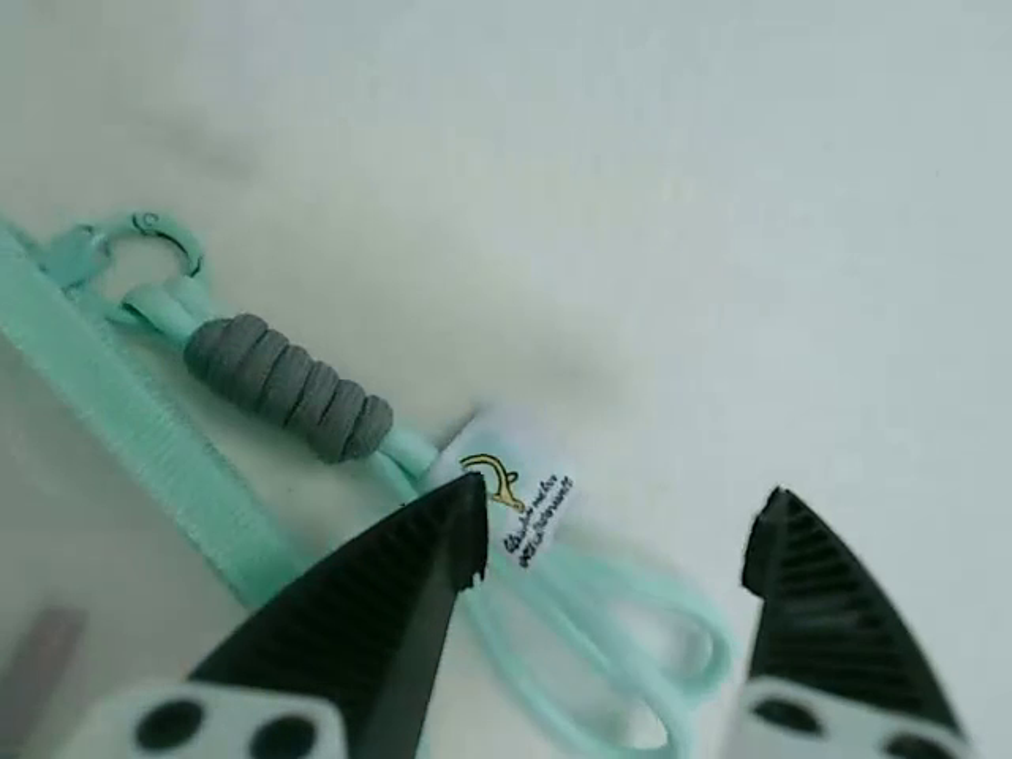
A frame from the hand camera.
Q1. What is the true length of the grey wrapped knot, not its size in pixels? No need to be exact.
A1. 5 cm

Q2. Depth to the white tag, please. No need to be exact.
A2. 17 cm

Q3. Would a 3 cm slot accommodate the grey wrapped knot widthwise?
A3. yes

Q4. What's the range from the camera to the grey wrapped knot? No need to be exact.
A4. 15 cm

